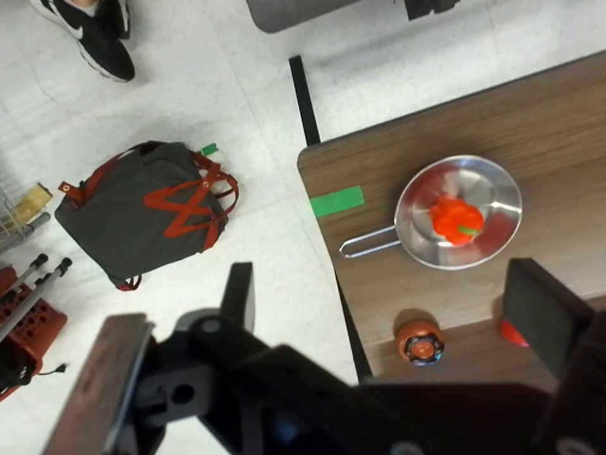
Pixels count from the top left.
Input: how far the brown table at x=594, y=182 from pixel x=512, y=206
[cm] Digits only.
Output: 9.3
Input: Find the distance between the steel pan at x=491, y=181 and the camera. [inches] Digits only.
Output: 20.5
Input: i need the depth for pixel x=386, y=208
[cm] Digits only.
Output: 54.6
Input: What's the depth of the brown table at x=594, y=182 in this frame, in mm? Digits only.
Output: 521
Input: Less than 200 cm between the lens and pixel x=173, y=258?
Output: yes
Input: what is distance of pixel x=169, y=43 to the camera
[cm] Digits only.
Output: 117.3
